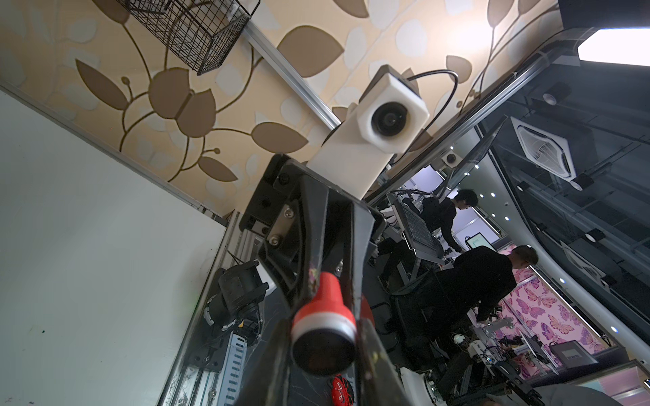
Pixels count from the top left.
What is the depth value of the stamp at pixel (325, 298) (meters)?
About 0.091 m from the camera.
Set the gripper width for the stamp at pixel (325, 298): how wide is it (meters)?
Something like 0.024 m.
